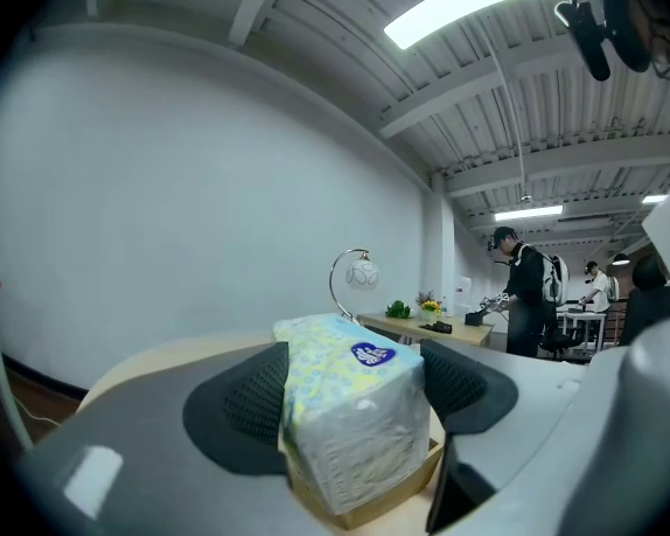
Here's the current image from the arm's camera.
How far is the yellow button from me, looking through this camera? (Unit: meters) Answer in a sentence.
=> I don't see a yellow button.
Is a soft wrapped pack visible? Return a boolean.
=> true
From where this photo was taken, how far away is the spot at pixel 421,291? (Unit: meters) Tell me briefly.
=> 2.35 meters, roughly.
